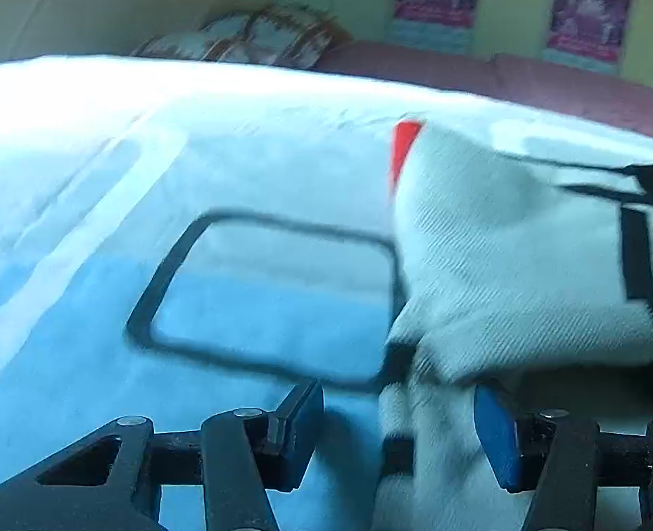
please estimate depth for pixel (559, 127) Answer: about 39 centimetres
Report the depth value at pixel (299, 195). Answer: about 28 centimetres
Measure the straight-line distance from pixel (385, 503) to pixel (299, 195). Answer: about 18 centimetres
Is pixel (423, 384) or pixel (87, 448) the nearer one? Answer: pixel (87, 448)
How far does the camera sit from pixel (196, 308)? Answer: about 20 centimetres
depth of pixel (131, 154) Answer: about 31 centimetres
